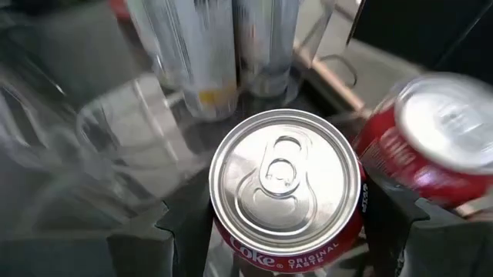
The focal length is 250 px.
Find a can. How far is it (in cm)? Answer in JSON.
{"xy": [285, 177], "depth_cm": 8.5}
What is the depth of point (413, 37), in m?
1.408
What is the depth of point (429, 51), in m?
1.395
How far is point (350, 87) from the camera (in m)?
1.443
